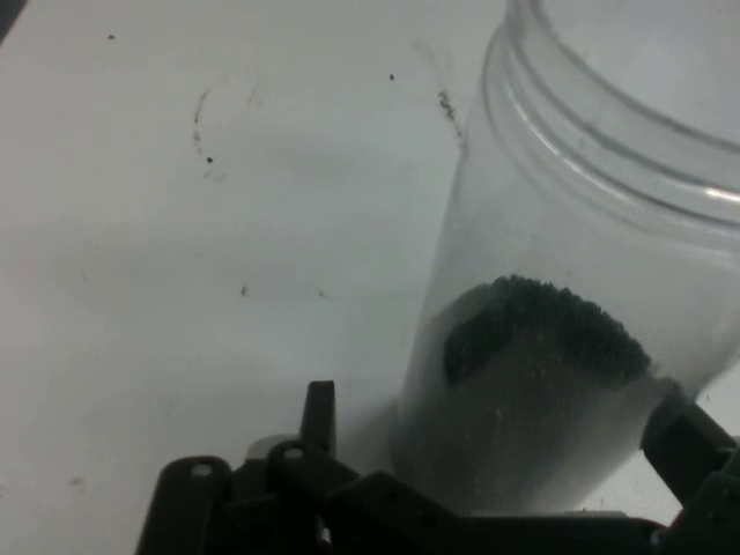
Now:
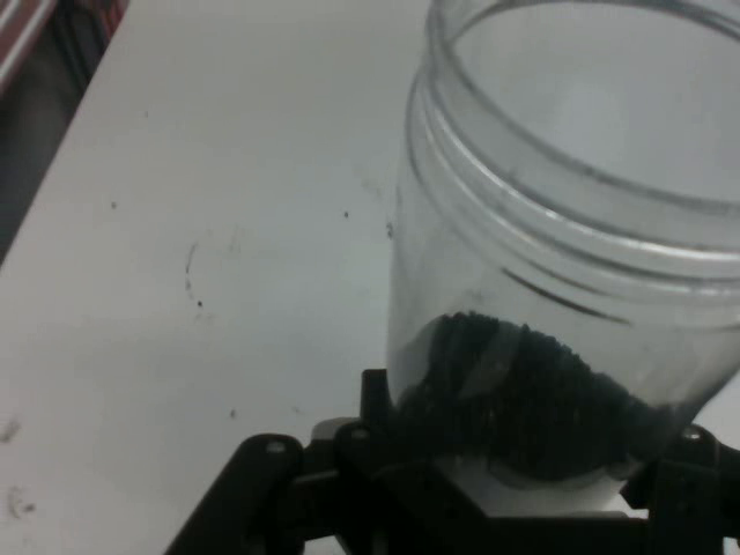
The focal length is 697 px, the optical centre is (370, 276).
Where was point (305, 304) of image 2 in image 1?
[339, 176]
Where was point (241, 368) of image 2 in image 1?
[257, 240]
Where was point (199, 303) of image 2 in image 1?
[209, 160]
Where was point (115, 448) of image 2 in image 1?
[96, 317]
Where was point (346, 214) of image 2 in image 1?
[392, 76]
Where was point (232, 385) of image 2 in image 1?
[246, 259]
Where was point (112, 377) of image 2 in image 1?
[98, 235]
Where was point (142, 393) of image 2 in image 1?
[134, 257]
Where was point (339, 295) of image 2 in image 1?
[380, 169]
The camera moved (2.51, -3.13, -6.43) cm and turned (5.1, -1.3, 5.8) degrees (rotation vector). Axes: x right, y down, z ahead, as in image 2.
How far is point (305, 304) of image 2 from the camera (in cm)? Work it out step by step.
Same point in image 1: (339, 176)
Lens distortion: small
Corrected for the turn = (339, 176) rotated by (-5.1, 1.3, -5.8) degrees = (348, 241)
Disparity in y = 241 − 304 = -63 px
Pixels from centre = 241 − 276 = -35 px
Depth = (focal length × move down − pixels from centre × move ahead) ÷ disparity = (697 × (-3.13) − (-35) × (-6.43)) ÷ (-63) = (-2181.61 − 225.05) ÷ (-63) = -2406.66 ÷ (-63) = 38.2 cm
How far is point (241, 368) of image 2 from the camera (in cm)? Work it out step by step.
Same point in image 1: (257, 240)
Lens distortion: small
Corrected for the turn = (257, 240) rotated by (-5.1, 1.3, -5.8) degrees = (273, 313)
Disparity in y = 313 − 368 = -55 px
Pixels from centre = 313 − 276 = 37 px
Depth = (focal length × move down − pixels from centre × move ahead) ÷ disparity = (697 × (-3.13) − 37 × (-6.43)) ÷ (-55) = (-2181.61 − (-237.91)) ÷ (-55) = -1943.7 ÷ (-55) = 35.3 cm
